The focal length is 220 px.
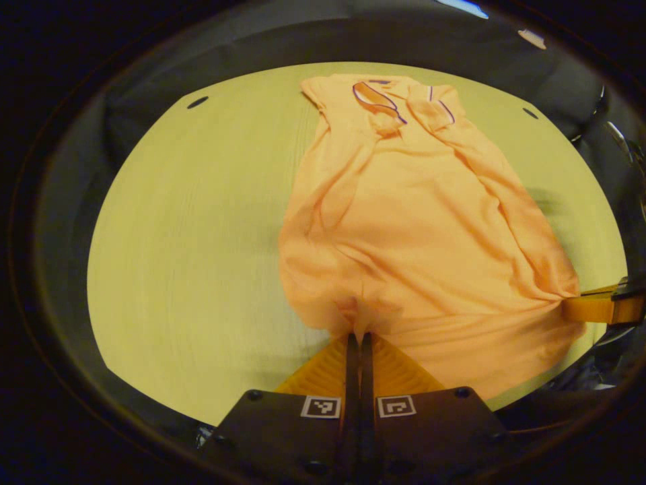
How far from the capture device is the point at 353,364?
3.87 inches

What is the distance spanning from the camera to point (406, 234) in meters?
0.167

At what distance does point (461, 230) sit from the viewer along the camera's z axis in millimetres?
165

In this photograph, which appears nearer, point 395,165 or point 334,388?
point 334,388

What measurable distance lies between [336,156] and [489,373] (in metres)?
0.283

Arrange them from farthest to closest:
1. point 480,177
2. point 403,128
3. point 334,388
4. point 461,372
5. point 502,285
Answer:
point 403,128
point 480,177
point 502,285
point 461,372
point 334,388

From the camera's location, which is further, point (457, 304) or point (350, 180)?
point (350, 180)

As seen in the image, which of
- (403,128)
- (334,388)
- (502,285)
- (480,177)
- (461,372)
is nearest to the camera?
(334,388)

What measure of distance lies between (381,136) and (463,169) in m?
0.103

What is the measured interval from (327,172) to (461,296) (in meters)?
0.172

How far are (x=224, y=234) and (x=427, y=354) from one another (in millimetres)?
209

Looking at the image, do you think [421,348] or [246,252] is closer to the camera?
[421,348]

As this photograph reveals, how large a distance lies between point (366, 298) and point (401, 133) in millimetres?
218

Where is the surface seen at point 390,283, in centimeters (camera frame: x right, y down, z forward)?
(5.2, 3.7, 15.7)

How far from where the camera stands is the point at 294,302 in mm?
157

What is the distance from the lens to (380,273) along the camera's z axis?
0.529 feet

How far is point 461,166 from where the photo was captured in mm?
193

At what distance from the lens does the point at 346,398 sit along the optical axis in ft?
0.227

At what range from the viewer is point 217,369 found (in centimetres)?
14.1

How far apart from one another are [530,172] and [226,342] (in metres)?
0.443

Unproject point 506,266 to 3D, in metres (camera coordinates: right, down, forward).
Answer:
(0.170, 0.025, 0.147)

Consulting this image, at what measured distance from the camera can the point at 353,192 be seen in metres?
0.188

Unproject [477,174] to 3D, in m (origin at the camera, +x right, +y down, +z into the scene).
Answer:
(0.170, -0.090, 0.186)
